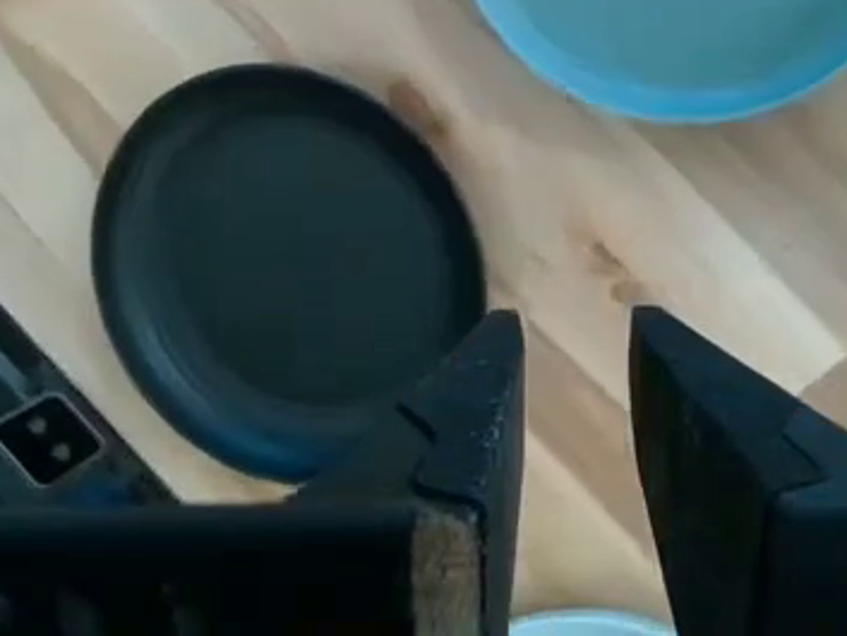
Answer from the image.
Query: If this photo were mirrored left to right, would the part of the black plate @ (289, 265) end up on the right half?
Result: yes
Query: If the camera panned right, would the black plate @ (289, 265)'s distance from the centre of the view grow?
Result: yes
